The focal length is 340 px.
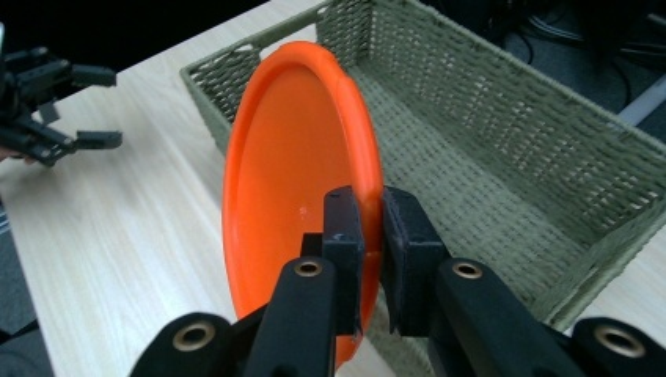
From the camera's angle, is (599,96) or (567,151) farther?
(599,96)

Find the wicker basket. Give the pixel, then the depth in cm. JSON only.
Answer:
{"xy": [503, 118], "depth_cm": 37.5}

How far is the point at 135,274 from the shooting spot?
36.4 cm

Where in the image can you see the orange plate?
(291, 181)

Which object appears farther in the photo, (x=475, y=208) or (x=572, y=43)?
(x=572, y=43)

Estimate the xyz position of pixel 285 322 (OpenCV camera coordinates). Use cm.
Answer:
(-0.8, 2.2, 5.5)

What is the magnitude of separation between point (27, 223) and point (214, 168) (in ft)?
0.74

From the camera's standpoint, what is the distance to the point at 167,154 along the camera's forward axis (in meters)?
0.45

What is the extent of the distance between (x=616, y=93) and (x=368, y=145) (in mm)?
1843

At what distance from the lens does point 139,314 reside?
34.2cm

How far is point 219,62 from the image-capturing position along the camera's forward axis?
0.36 meters

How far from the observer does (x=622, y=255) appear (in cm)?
23.2

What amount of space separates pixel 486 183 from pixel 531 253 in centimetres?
9.0

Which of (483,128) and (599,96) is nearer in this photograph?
(483,128)

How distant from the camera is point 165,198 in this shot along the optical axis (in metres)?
0.41

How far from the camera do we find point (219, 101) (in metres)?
0.40

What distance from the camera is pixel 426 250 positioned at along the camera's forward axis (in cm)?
7.0

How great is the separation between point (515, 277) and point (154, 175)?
0.43m

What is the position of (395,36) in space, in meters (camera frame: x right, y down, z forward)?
(0.081, -0.196, 0.441)
